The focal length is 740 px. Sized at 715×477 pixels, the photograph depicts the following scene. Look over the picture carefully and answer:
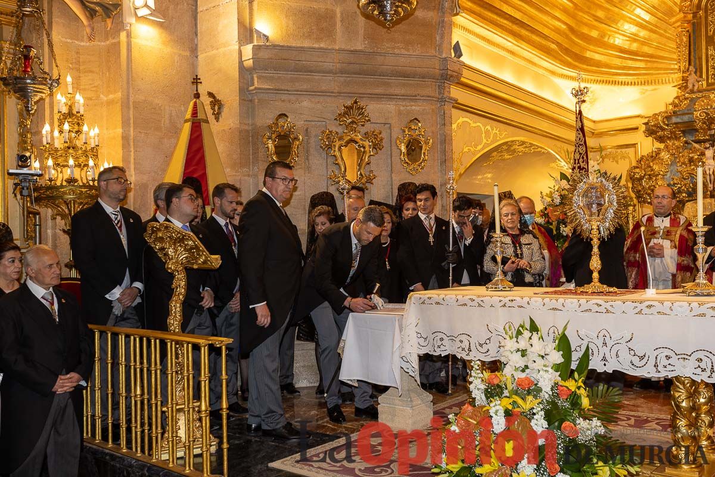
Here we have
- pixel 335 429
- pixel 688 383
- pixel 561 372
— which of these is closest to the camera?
pixel 561 372

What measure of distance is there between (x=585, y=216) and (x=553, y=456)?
222cm

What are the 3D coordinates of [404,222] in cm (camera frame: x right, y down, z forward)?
(42, -15, 665)

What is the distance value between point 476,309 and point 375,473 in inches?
44.1

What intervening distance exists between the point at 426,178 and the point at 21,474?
200 inches

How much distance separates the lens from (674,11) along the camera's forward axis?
1341 centimetres

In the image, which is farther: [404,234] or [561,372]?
[404,234]

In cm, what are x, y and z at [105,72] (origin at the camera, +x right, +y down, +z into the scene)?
(-256, -168, 748)

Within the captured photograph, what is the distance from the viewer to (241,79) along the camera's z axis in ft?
24.4

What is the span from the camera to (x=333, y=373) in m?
5.48

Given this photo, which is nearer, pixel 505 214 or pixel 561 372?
pixel 561 372

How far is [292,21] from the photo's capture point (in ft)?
24.7

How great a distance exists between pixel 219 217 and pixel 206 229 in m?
0.34

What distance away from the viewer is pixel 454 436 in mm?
2820

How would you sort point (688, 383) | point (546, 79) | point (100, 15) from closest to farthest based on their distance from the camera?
point (688, 383), point (100, 15), point (546, 79)

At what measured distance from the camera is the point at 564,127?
13383mm

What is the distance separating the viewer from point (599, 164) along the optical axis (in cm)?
1323

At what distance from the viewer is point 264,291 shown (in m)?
4.97

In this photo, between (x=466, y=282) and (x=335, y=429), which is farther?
(x=466, y=282)

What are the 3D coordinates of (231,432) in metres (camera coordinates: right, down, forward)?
(-0.88, 1.35, 5.14)

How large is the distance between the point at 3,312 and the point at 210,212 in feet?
9.45

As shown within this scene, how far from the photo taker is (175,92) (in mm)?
7703

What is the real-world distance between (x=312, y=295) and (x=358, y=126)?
2.73m
